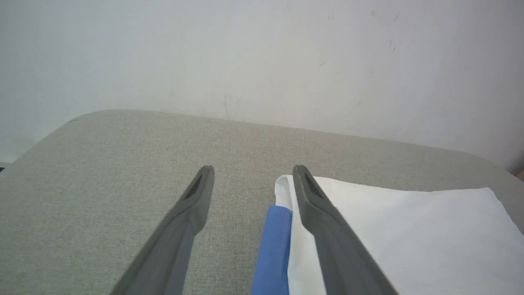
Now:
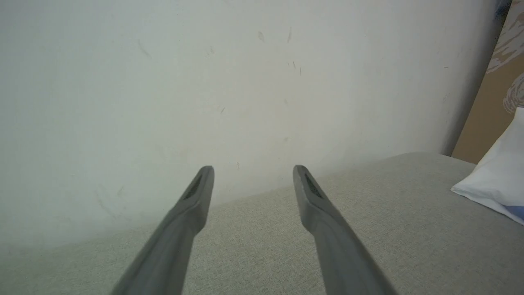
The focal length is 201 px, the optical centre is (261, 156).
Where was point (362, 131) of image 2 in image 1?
[429, 119]
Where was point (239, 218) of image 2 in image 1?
[316, 134]
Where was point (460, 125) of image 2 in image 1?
out of view
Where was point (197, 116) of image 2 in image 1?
[304, 63]
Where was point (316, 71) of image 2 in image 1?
[407, 52]
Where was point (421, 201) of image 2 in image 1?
[446, 169]
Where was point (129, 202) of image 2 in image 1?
[240, 110]
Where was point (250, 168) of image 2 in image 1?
[324, 115]
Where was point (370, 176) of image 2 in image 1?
[416, 146]
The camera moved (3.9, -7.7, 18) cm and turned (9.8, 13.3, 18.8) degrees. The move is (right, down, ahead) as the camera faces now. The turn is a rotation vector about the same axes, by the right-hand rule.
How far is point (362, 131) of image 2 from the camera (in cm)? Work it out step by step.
Match in image 1: (429, 119)
Lens distortion: too large to triangulate
Depth by eye ~ 60.2 cm
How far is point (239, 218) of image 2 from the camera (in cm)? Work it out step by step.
Match in image 1: (316, 134)
Lens distortion: small
Corrected for the turn = (316, 134) rotated by (-9.8, -13.3, -18.8) degrees = (264, 160)
Disparity in y = 160 - 218 = -58 px
Pixels from centre = 160 - 156 = 4 px
Depth = (focal length * move down - pixels from centre * move ahead) / disparity = (201 * (-7.7) - 4 * 18) / (-58) = (-1547.7 - 72) / (-58) = -1619.7 / (-58) = 27.9 cm
